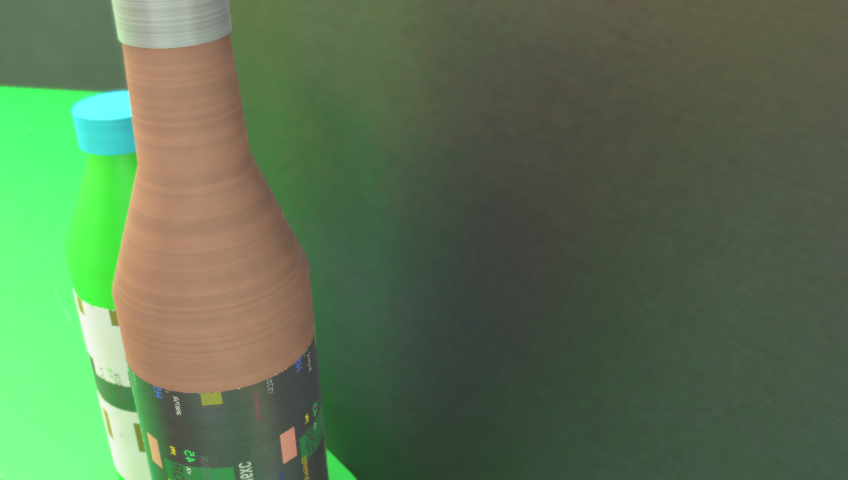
What is the range offset of pixel (283, 7) behind pixel (472, 221)? Answer in a sentence.
Answer: The offset in depth of pixel (283, 7) relative to pixel (472, 221) is 0.055 m.
Could you estimate how far pixel (107, 294) is from the camera? Answer in a sentence.
Answer: From the look of it, pixel (107, 294) is 0.329 m from the camera.
What's the z-distance of pixel (780, 266) from the camera? Tell me briefly.
Answer: Pixel (780, 266) sits 0.183 m from the camera.
For this image, is pixel (731, 430) less than 0.5 m away from the camera?
Answer: yep
